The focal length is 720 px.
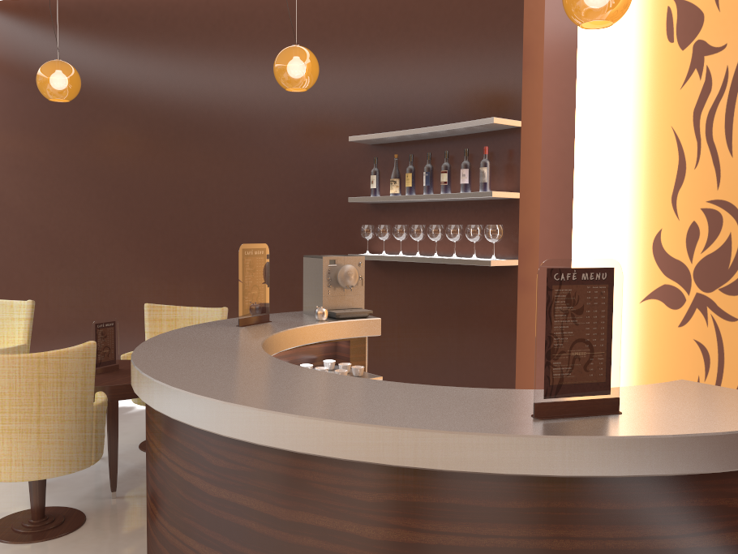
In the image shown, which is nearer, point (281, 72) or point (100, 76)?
point (281, 72)

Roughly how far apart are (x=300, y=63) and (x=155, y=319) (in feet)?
7.49

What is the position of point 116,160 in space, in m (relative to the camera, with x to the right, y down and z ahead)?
(-2.37, -1.09, 6.70)

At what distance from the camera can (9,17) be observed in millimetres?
6942

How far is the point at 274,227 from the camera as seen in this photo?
239 inches

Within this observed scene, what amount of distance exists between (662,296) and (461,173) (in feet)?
4.85

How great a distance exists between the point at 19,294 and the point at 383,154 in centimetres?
410

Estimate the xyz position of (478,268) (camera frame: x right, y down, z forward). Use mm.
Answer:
(731, -54, 4832)

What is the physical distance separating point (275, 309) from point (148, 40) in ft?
9.01

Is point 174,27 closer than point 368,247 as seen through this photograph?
No

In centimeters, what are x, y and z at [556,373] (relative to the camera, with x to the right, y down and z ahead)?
(49, 25, 189)

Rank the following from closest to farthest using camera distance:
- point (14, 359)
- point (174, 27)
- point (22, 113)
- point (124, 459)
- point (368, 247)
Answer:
point (14, 359) → point (124, 459) → point (368, 247) → point (174, 27) → point (22, 113)

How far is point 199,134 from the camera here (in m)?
6.36

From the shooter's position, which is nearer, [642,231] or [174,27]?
[642,231]

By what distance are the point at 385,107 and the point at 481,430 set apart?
398 cm

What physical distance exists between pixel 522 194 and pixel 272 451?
9.91 ft

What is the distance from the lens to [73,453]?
11.8 feet

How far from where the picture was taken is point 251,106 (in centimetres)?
611

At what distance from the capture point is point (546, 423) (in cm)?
182

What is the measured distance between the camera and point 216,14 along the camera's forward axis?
245 inches

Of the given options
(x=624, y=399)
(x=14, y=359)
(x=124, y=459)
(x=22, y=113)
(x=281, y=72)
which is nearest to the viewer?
(x=624, y=399)

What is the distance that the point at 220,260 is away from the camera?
6343 millimetres

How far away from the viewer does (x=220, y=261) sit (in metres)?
6.34
